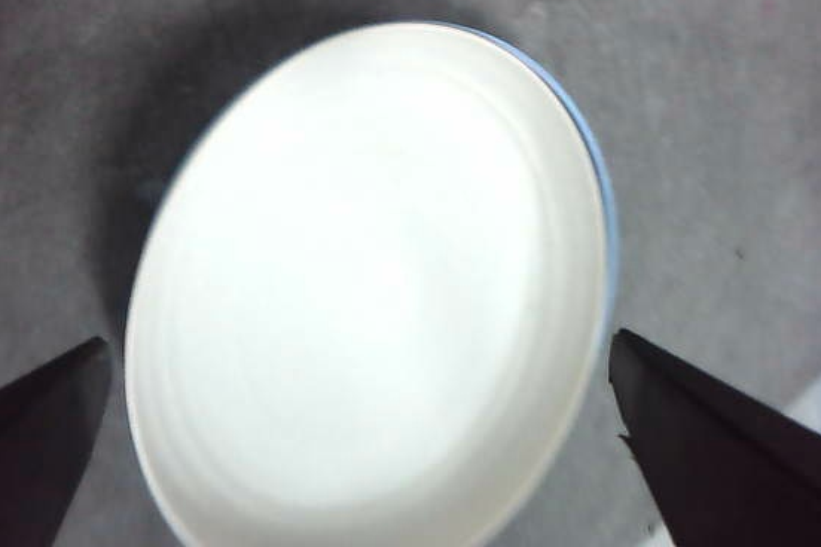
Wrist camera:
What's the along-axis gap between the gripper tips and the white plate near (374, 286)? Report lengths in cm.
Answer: 12.3 cm
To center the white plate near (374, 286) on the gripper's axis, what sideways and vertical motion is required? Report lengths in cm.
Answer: right by 0.3 cm and down by 5.3 cm
